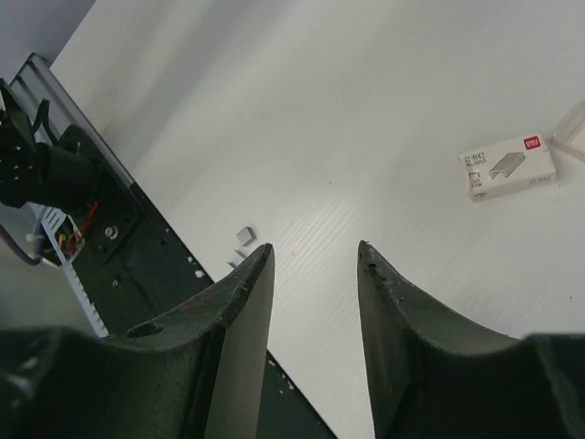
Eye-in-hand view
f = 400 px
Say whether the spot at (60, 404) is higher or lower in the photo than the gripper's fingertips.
The spot at (60, 404) is lower in the photo.
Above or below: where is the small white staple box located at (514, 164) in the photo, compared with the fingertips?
The small white staple box located at (514, 164) appears above the fingertips in the photo.
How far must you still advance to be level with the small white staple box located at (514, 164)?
9.7cm in the pointing direction.
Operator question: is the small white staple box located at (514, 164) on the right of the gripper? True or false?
true
